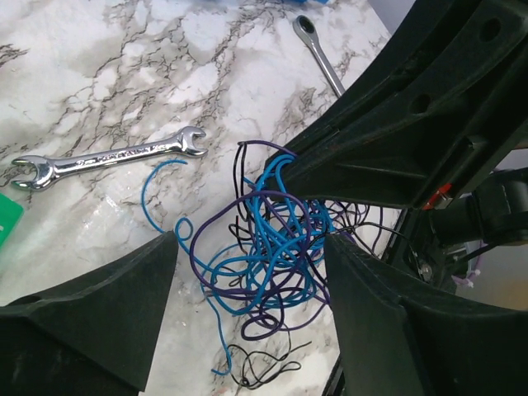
If the small silver wrench at [303, 26] were packed so it is in the same image column as the small spanner at [52, 169], would that mean pushing it left?
yes

Would moving the gripper rightward in the image take it from the small spanner at [52, 169] toward the small silver wrench at [303, 26]?
yes

